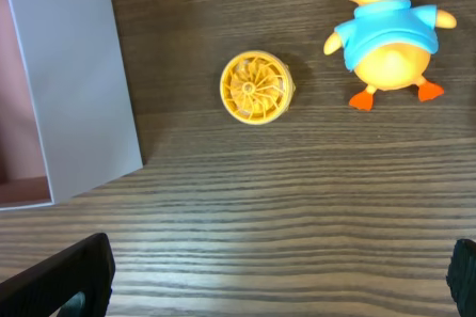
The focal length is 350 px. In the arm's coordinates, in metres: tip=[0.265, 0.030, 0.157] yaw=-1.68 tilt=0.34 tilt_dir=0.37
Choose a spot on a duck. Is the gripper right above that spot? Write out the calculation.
Duck: at (386, 38)
Going straight down, the gripper lands at: (324, 144)
Gap right in the image ≈ 0.037 m
Gap up in the image ≈ 0.070 m
Image right, in the arm's axes = (cos(yaw), sin(yaw)) = (cos(-1.68), sin(-1.68)) = (-0.109, -0.994)
Image up, in the arm's axes = (-sin(yaw), cos(yaw)) = (0.994, -0.109)
Move = gap right × image right + gap up × image up = 0.037 × (-0.109, -0.994) + 0.070 × (0.994, -0.109) = (0.066, -0.044) m
New position = tip + move = (0.265, 0.030) + (0.066, -0.044) = (0.331, -0.014) m
Length of the move = √(0.066² + (-0.044)²) = 0.079 m
Lined up (within 0.02 m)? 0.079 ≥ 0.02, so no
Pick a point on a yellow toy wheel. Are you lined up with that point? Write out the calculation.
Yellow toy wheel: at (255, 88)
Going straight down, the gripper lands at: (324, 144)
Gap right in the image ≈ -0.048 m
Gap up in the image ≈ 0.042 m
Image right, in the arm's axes = (cos(yaw), sin(yaw)) = (cos(-1.68), sin(-1.68)) = (-0.109, -0.994)
Image up, in the arm's axes = (-sin(yaw), cos(yaw)) = (0.994, -0.109)
Move = gap right × image right + gap up × image up = -0.048 × (-0.109, -0.994) + 0.042 × (0.994, -0.109) = (0.047, 0.043) m
New position = tip + move = (0.265, 0.030) + (0.047, 0.043) = (0.312, 0.073) m
Length of the move = √(0.047² + 0.043²) = 0.064 m
Lined up (within 0.02 m)? 0.064 ≥ 0.02, so no
